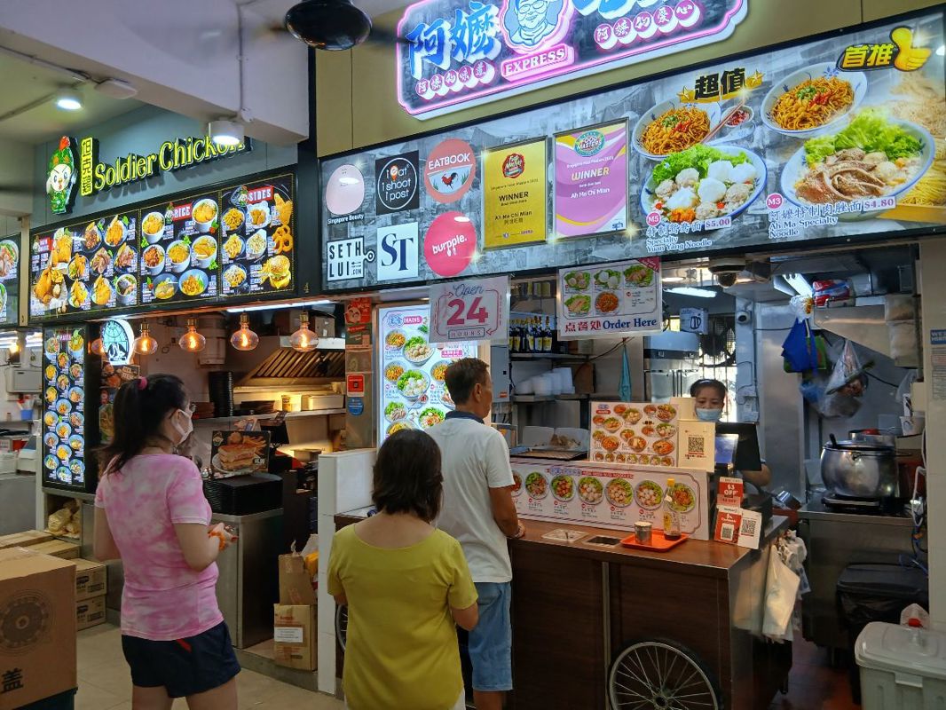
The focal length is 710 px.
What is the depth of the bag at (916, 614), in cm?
260.0
